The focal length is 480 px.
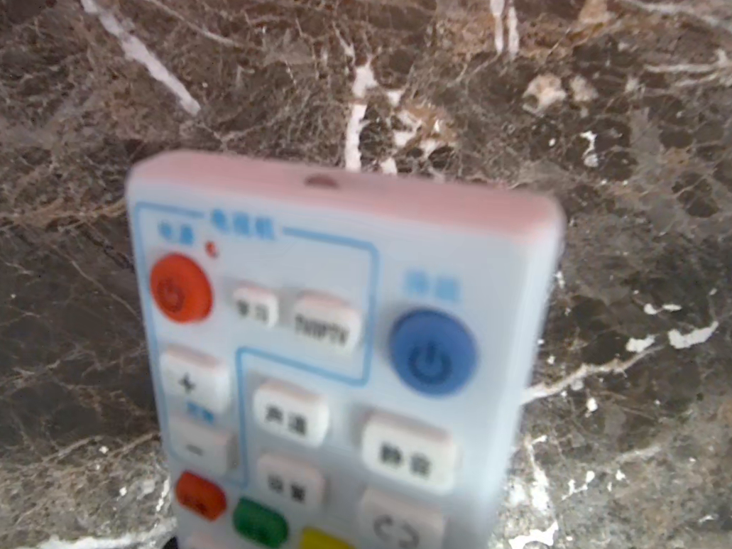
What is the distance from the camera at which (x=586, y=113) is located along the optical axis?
188 mm

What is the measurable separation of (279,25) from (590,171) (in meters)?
0.12

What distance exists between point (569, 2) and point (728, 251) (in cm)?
10.7

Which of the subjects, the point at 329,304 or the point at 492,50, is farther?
the point at 492,50

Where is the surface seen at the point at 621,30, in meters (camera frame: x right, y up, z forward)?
(0.093, 0.084, 0.192)

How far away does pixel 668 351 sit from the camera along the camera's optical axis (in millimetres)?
194

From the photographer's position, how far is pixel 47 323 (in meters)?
0.14

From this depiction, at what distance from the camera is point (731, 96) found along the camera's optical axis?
202 millimetres

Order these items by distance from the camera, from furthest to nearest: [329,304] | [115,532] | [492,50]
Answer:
[492,50]
[115,532]
[329,304]

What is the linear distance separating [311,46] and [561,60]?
0.09 meters

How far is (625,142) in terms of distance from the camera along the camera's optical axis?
19.1cm

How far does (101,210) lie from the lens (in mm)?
147

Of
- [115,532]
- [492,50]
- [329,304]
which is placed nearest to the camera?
[329,304]

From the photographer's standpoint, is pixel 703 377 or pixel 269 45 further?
pixel 703 377

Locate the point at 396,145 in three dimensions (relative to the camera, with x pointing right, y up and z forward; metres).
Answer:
(0.009, 0.042, 0.170)

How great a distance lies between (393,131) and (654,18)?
0.11 meters

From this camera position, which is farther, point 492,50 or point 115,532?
point 492,50

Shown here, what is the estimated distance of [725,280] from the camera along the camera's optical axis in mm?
200

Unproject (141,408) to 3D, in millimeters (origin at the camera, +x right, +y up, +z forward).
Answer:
(-74, -41, 148)

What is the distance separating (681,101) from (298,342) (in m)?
0.20

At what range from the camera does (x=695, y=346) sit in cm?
19.6

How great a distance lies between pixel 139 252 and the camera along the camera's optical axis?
5.8 centimetres

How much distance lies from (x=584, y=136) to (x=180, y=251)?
6.75 inches
